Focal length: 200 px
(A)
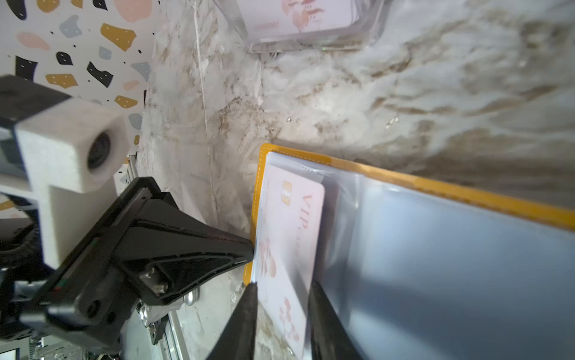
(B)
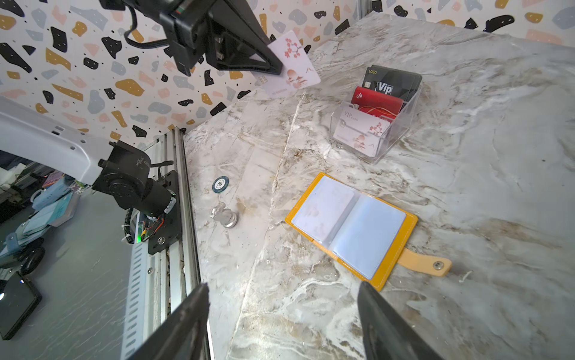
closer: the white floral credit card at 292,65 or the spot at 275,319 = white floral credit card at 292,65
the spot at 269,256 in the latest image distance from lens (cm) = 30.8
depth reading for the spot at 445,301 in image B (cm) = 21.4
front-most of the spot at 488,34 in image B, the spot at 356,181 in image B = spot at 356,181 in image B
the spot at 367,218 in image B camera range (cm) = 28.0
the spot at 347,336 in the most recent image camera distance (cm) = 22.5
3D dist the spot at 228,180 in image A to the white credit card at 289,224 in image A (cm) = 9.5
